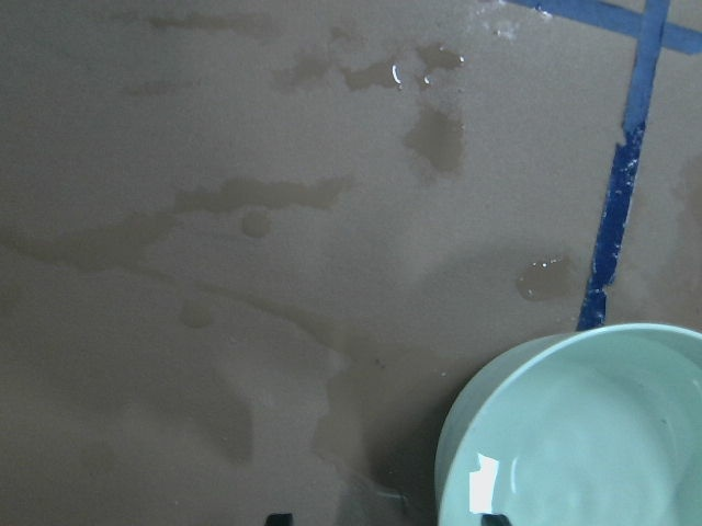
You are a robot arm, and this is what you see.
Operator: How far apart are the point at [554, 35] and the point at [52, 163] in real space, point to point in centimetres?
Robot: roughly 18.5 centimeters
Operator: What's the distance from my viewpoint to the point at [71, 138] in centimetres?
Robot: roughly 17.1 centimeters
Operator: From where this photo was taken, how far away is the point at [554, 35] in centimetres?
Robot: roughly 19.0 centimeters
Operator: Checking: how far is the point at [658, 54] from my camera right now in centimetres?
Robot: roughly 19.5 centimeters
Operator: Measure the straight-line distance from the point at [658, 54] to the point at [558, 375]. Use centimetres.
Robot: roughly 12.9 centimeters
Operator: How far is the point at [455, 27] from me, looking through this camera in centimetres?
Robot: roughly 18.6 centimeters
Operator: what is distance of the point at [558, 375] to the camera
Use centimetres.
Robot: roughly 18.3 centimeters
